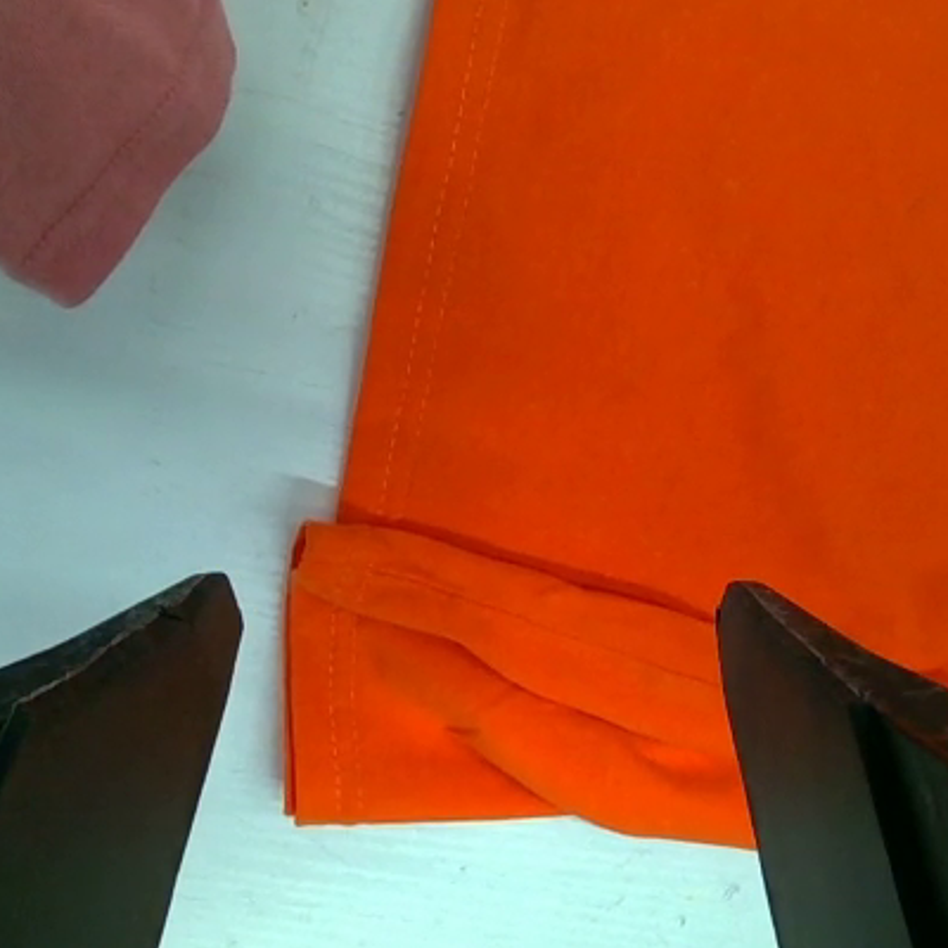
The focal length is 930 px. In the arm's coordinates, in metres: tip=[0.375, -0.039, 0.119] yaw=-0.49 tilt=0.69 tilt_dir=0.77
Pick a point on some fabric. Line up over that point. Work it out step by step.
Fabric: at (27, 72)
Spot straight below the gripper: (396, 475)
Offset right in the image: about -0.065 m
Offset up in the image: about 0.083 m
Image right, in the arm's axes = (cos(yaw), sin(yaw)) = (cos(-0.49), sin(-0.49)) = (0.882, -0.471)
Image up, in the arm's axes = (-sin(yaw), cos(yaw)) = (0.471, 0.882)
Move = offset right * image right + offset up * image up = -0.065 * (0.882, -0.471) + 0.083 * (0.471, 0.882) = (-0.018, 0.104) m
New position = tip + move = (0.375, -0.039) + (-0.018, 0.104) = (0.357, 0.065) m
Distance to move = sqrt((-0.018)^2 + 0.104^2) = 0.106 m
Lined up before the move (within 0.02 m)? 0.106 >= 0.02, so no
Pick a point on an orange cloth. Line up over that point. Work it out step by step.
Orange cloth: at (833, 268)
Spot straight below the gripper: (396, 475)
Offset right in the image: about 0.121 m
Offset up in the image: about 0.052 m
Image right, in the arm's axes = (cos(yaw), sin(yaw)) = (cos(-0.49), sin(-0.49)) = (0.882, -0.471)
Image up, in the arm's axes = (-sin(yaw), cos(yaw)) = (0.471, 0.882)
Move = offset right * image right + offset up * image up = 0.121 * (0.882, -0.471) + 0.052 * (0.471, 0.882) = (0.131, -0.011) m
New position = tip + move = (0.375, -0.039) + (0.131, -0.011) = (0.506, -0.050) m
Distance to move = sqrt(0.131^2 + (-0.011)^2) = 0.131 m
Lined up before the move (within 0.02 m)? 0.131 >= 0.02, so no
